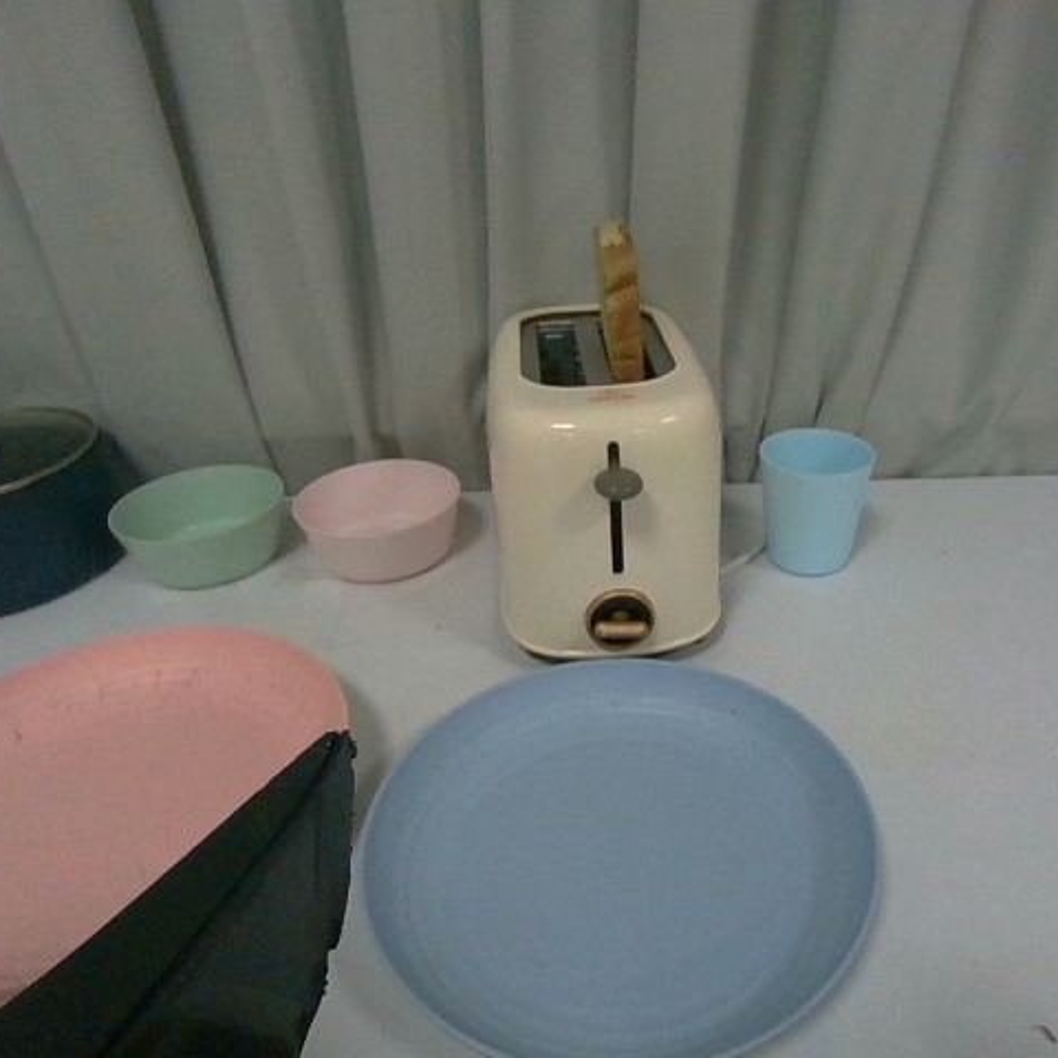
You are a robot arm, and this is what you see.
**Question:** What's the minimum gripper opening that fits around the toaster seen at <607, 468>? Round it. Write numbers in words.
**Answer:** twelve centimetres

